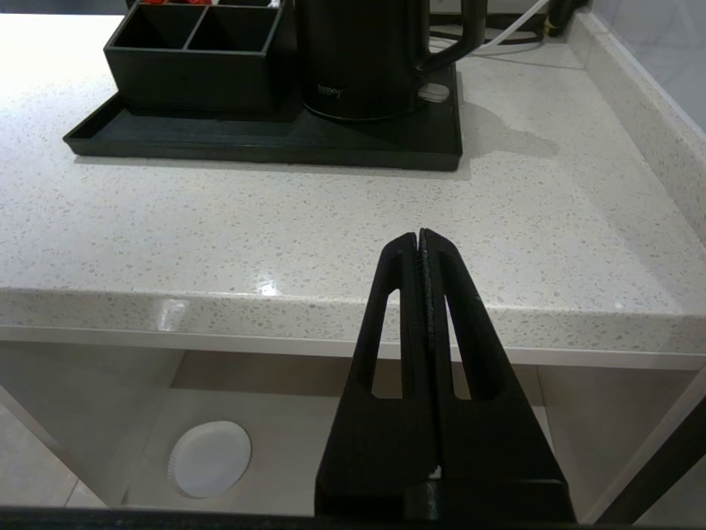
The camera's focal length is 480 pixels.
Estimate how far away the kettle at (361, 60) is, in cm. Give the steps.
True size ≈ 14.4 cm
Edges: (300, 60), (455, 60)
Size in the image = 455 - 300 = 155 px
Distance from the camera = focal length * true size / size in the image = 480 * 14.4 / 155 = 44.6 cm
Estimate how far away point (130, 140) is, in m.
0.42
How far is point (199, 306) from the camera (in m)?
0.31
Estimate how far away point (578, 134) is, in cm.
45.3
